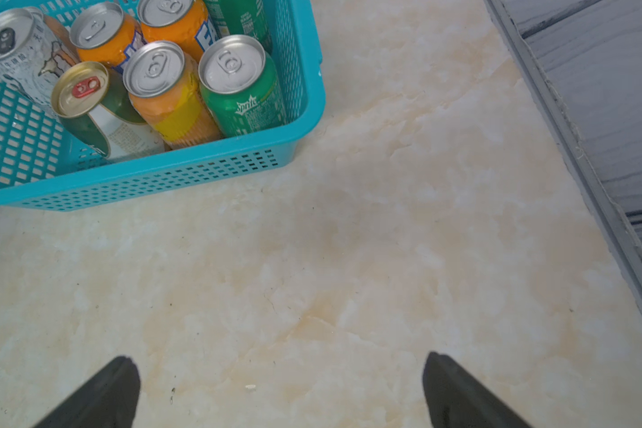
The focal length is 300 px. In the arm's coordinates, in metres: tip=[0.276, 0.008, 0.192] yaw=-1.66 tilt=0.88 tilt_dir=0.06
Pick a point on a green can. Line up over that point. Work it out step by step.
Green can: pixel (241, 90)
Going straight down, the gripper lands at: (320, 341)
Offset right in the picture ≈ -0.044 m
Offset up in the picture ≈ 0.159 m
Picture right, in the arm's axes = (cos(yaw), sin(yaw)) = (cos(-1.66), sin(-1.66)) = (-0.089, -0.996)
Picture up, in the arm's axes = (-sin(yaw), cos(yaw)) = (0.996, -0.089)
Move = offset right * picture right + offset up * picture up = -0.044 * (-0.089, -0.996) + 0.159 * (0.996, -0.089) = (0.162, 0.030) m
Target = tip + move = (0.276, 0.008) + (0.162, 0.030) = (0.438, 0.038) m
Length of the move = sqrt(0.162^2 + 0.030^2) = 0.165 m
Lined up before moving (within 0.02 m)? 0.165 >= 0.02, so no
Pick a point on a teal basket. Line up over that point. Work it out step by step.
Teal basket: pixel (8, 157)
Going straight down, the gripper lands at: (320, 341)
Offset right in the picture ≈ -0.309 m
Offset up in the picture ≈ 0.157 m
Picture right, in the arm's axes = (cos(yaw), sin(yaw)) = (cos(-1.66), sin(-1.66)) = (-0.089, -0.996)
Picture up, in the arm's axes = (-sin(yaw), cos(yaw)) = (0.996, -0.089)
Move = offset right * picture right + offset up * picture up = -0.309 * (-0.089, -0.996) + 0.157 * (0.996, -0.089) = (0.184, 0.294) m
Target = tip + move = (0.276, 0.008) + (0.184, 0.294) = (0.460, 0.302) m
Length of the move = sqrt(0.184^2 + 0.294^2) = 0.347 m
Lined up before moving (within 0.02 m)? 0.347 >= 0.02, so no
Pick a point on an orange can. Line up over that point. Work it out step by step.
Orange can: pixel (172, 10)
Going straight down, the gripper lands at: (320, 341)
Offset right in the picture ≈ -0.110 m
Offset up in the picture ≈ 0.247 m
Picture right, in the arm's axes = (cos(yaw), sin(yaw)) = (cos(-1.66), sin(-1.66)) = (-0.089, -0.996)
Picture up, in the arm's axes = (-sin(yaw), cos(yaw)) = (0.996, -0.089)
Move = offset right * picture right + offset up * picture up = -0.110 * (-0.089, -0.996) + 0.247 * (0.996, -0.089) = (0.256, 0.088) m
Target = tip + move = (0.276, 0.008) + (0.256, 0.088) = (0.532, 0.096) m
Length of the move = sqrt(0.256^2 + 0.088^2) = 0.271 m
Lined up before moving (within 0.02 m)? 0.271 >= 0.02, so no
